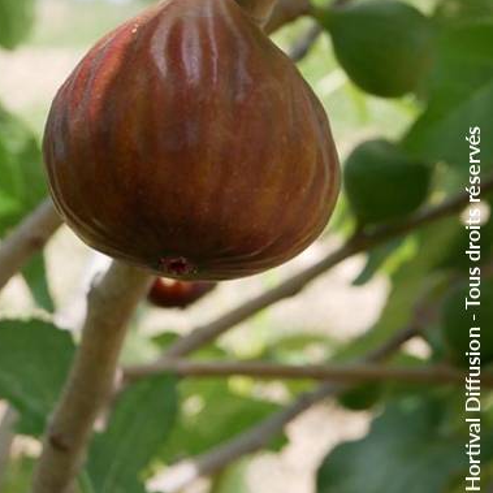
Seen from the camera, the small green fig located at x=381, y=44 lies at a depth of 0.448 m.
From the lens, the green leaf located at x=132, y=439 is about 0.469 m away.
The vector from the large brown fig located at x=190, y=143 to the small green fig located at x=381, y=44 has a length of 0.130 m.
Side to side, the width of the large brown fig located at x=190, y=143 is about 0.054 m.
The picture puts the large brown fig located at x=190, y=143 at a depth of 0.330 m.
